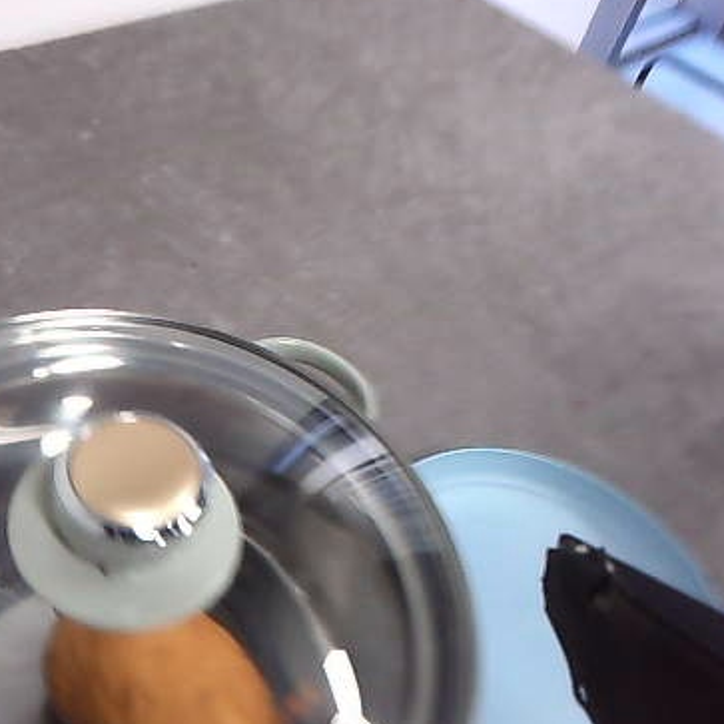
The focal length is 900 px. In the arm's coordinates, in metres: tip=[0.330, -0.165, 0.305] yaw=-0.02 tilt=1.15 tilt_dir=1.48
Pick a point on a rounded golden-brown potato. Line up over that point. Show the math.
Rounded golden-brown potato: at (172, 709)
Spot straight below the gripper: below the picture
Gap right in the picture ≈ 0.002 m
Gap up in the picture ≈ 0.069 m
Picture right, in the arm's axes = (cos(yaw), sin(yaw)) = (cos(-0.02), sin(-0.02)) = (1.000, -0.020)
Picture up, in the arm's axes = (-sin(yaw), cos(yaw)) = (0.020, 1.000)
Move = gap right * picture right + gap up * picture up = 0.002 * (1.000, -0.020) + 0.069 * (0.020, 1.000) = (0.003, 0.069) m
Goal = tip + move = (0.330, -0.165) + (0.003, 0.069) = (0.333, -0.096) m
Distance to move = sqrt(0.003^2 + 0.069^2) = 0.069 m
Already lined up (within 0.02 m)? 0.069 >= 0.02, so no
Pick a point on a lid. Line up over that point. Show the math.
Lid: at (114, 475)
Spot straight below the gripper: below the picture
Gap right in the picture ≈ -0.025 m
Gap up in the picture ≈ 0.094 m
Picture right, in the arm's axes = (cos(yaw), sin(yaw)) = (cos(-0.02), sin(-0.02)) = (1.000, -0.020)
Picture up, in the arm's axes = (-sin(yaw), cos(yaw)) = (0.020, 1.000)
Move = gap right * picture right + gap up * picture up = -0.025 * (1.000, -0.020) + 0.094 * (0.020, 1.000) = (-0.023, 0.095) m
Goal = tip + move = (0.330, -0.165) + (-0.023, 0.095) = (0.307, -0.070) m
Distance to move = sqrt((-0.023)^2 + 0.095^2) = 0.098 m
Already lined up (within 0.02 m)? 0.098 >= 0.02, so no
